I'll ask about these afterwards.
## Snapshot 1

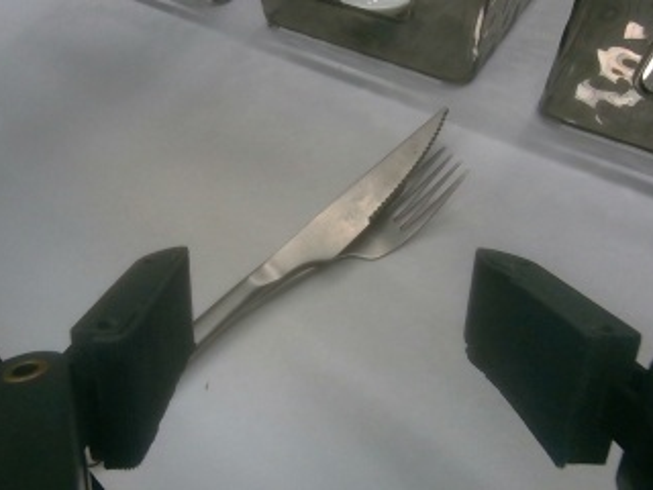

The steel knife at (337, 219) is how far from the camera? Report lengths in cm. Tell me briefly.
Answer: Estimated at 20.8 cm.
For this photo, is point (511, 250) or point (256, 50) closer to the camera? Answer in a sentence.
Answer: The nearer one is point (511, 250).
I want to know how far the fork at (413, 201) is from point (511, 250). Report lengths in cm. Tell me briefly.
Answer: About 5.0 cm.
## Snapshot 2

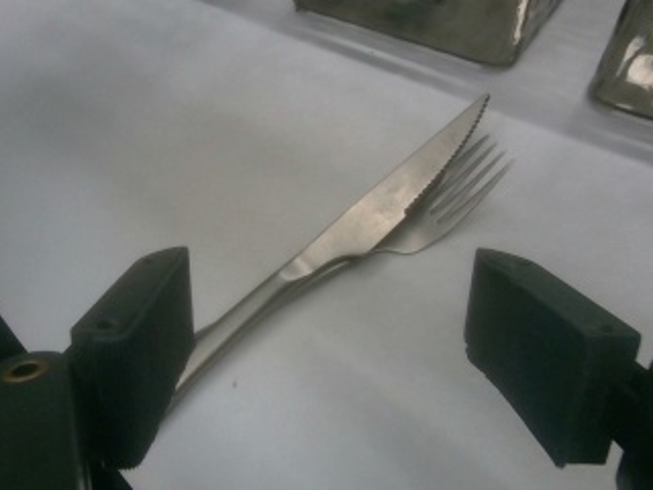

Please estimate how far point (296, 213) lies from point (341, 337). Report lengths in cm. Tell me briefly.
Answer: 6.8 cm
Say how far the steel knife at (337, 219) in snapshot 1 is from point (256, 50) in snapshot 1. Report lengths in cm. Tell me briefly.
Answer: Straight line: 15.7 cm.
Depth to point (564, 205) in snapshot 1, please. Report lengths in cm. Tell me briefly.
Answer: Maybe 21.3 cm.
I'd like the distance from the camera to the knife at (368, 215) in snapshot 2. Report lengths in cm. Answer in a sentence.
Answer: The camera is 19.9 cm from the knife at (368, 215) in snapshot 2.
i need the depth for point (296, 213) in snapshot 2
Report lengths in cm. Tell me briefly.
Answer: About 22.2 cm.
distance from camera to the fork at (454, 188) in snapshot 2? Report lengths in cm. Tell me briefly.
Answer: About 21.3 cm from the camera.
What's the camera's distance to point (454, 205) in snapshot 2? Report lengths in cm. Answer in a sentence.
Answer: It's roughly 21.0 cm from the lens.
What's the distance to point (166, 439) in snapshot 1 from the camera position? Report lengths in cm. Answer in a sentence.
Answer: It's roughly 18.4 cm from the lens.
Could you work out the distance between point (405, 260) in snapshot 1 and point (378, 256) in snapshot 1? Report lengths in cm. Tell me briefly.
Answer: About 1.2 cm apart.
